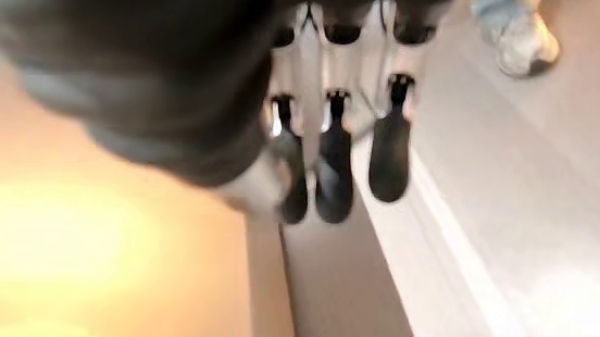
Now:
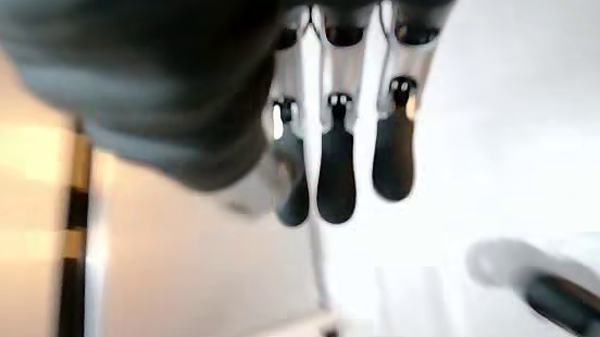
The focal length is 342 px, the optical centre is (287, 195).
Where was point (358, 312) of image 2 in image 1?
out of view
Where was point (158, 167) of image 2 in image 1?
on the gripper
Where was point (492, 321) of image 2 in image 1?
out of view
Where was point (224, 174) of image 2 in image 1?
on the gripper
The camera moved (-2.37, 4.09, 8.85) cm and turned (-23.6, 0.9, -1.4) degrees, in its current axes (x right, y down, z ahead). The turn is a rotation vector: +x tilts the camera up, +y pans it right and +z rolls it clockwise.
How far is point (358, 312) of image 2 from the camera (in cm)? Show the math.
Same point in image 1: out of view, so can't triangulate
Estimated depth ≈ 75.0 cm
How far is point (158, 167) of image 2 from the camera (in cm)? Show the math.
Same point in image 1: it moves with the camera, so can't triangulate
Estimated depth ≈ 7.1 cm
